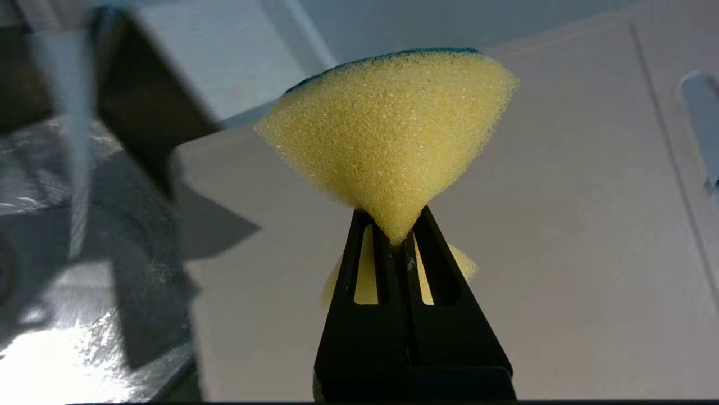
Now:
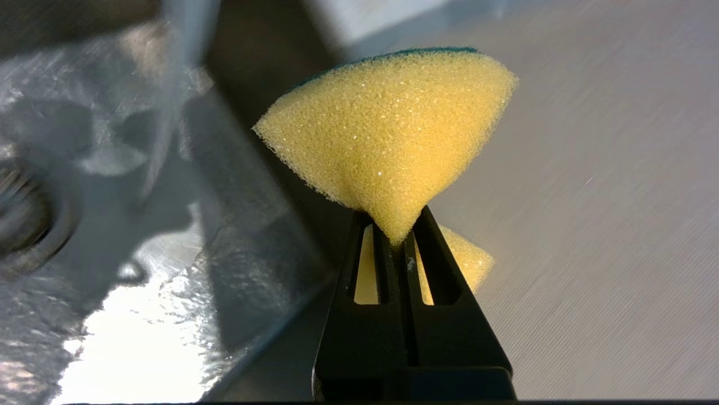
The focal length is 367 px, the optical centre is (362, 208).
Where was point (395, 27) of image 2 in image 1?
[271, 106]
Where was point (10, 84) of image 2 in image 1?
out of view
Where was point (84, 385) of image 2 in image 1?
out of view
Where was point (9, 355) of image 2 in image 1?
out of view
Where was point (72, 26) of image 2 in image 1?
out of view
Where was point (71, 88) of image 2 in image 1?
out of view
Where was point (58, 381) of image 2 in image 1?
out of view
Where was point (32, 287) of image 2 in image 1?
out of view
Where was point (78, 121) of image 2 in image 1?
out of view
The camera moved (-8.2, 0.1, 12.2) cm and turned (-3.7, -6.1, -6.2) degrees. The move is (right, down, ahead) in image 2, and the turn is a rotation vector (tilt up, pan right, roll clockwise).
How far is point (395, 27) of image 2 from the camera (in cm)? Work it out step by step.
Match in image 1: (271, 106)
Lens distortion: small
With the camera's turn undone = (271, 106) rotated by (3.7, 6.1, 6.2) degrees = (323, 75)
Shift in x = 323 - 395 = -72 px
Pixels from centre = 323 - 362 = -39 px
Depth = (focal length × move right - pixels from centre × move ahead) / shift = (367 × (-8.2) - (-39) × 12.2) / (-72) = (-3009.4 - (-475.8)) / (-72) = -2533.6 / (-72) = 35.2 cm
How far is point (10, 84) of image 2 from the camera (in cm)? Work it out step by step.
Match in image 1: out of view, so can't triangulate
Estimated depth ≈ 32.2 cm
